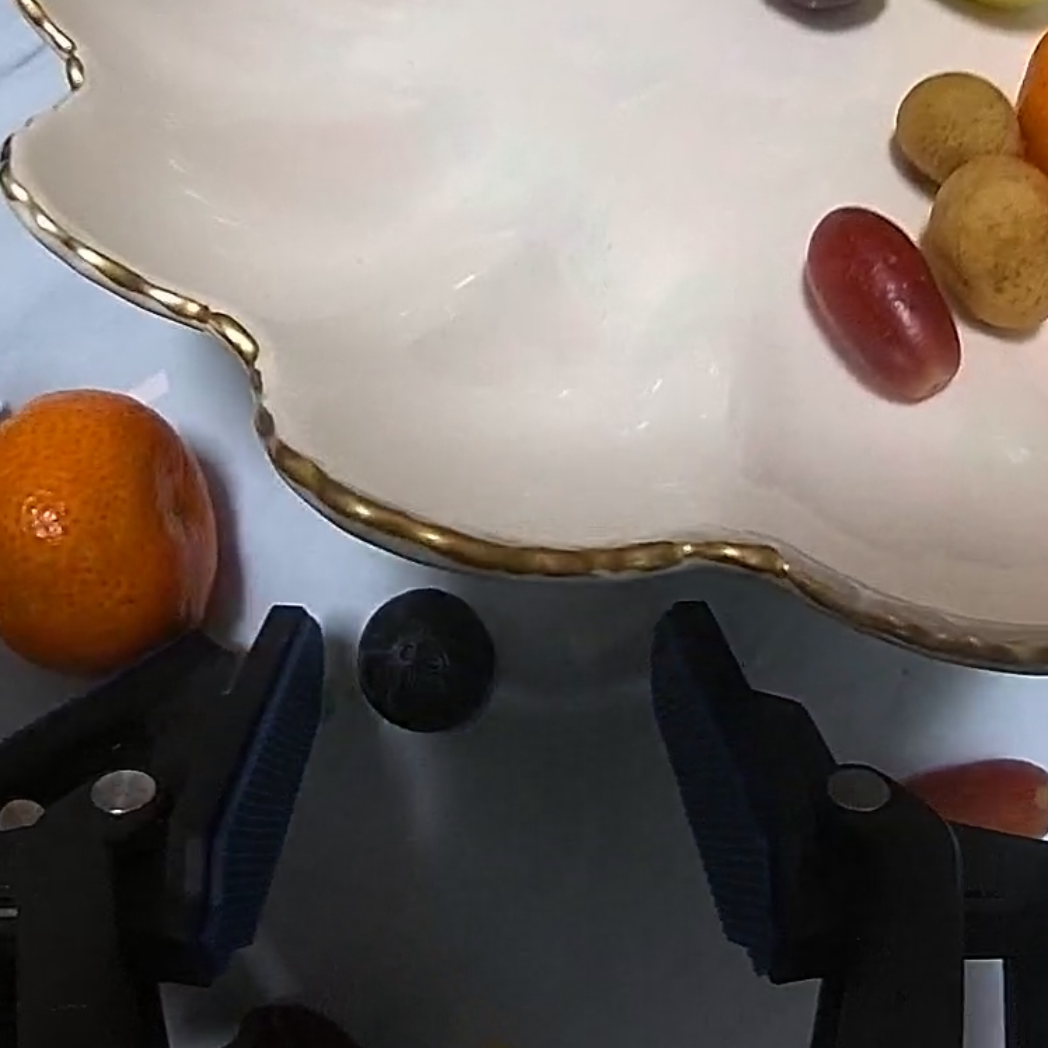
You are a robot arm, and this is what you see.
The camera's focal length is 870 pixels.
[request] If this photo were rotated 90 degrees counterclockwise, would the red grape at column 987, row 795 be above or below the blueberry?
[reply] Above
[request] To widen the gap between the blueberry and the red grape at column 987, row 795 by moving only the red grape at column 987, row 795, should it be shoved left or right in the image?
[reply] Right
